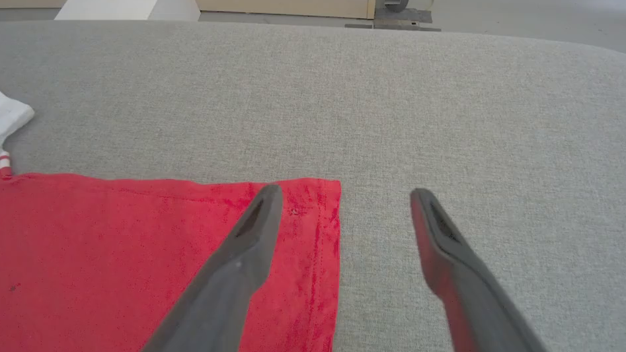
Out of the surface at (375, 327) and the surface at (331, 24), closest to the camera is the surface at (375, 327).
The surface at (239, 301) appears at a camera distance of 7.3 centimetres.
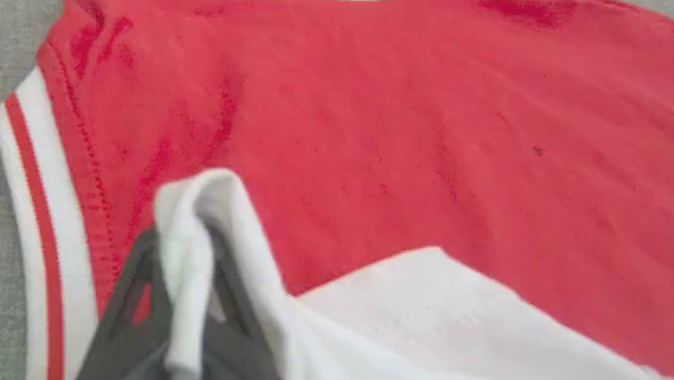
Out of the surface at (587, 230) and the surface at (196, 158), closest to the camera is the surface at (196, 158).
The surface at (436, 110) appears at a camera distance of 21.4 centimetres.
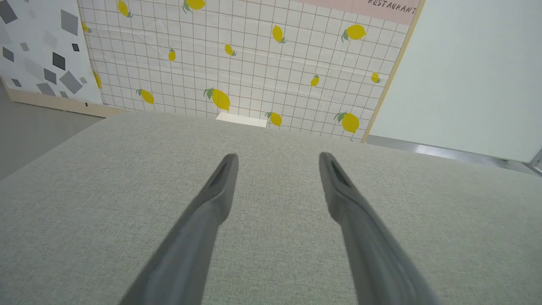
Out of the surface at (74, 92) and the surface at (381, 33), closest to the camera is the surface at (381, 33).
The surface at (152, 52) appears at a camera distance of 84.2 centimetres.
